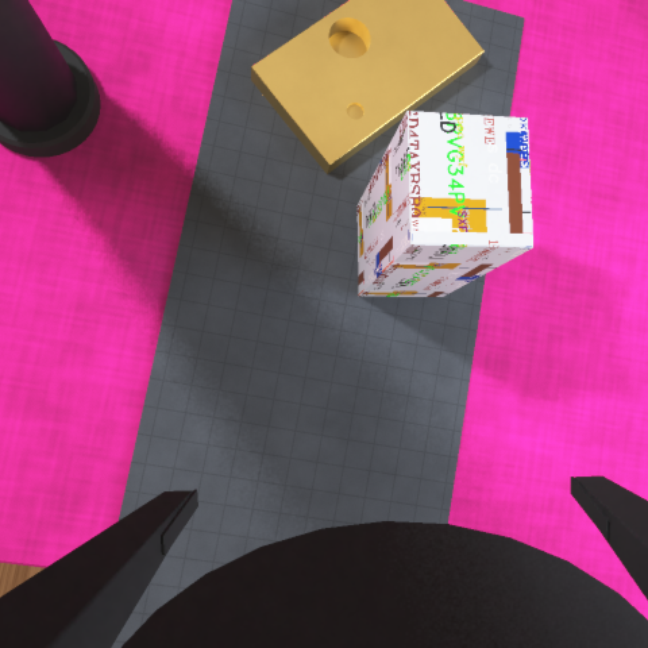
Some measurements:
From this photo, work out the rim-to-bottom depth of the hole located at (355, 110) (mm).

5

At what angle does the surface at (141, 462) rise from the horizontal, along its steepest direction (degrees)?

0

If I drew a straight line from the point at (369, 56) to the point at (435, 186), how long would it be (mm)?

237

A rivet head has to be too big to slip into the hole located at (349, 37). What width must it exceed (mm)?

35

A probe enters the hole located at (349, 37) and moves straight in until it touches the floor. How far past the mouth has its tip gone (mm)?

21

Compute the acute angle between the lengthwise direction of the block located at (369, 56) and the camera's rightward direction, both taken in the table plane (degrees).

39

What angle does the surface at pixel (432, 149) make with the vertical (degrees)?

90

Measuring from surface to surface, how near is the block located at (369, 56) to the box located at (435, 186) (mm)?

36

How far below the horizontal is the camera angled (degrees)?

82

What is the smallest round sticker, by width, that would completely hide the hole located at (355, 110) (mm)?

15

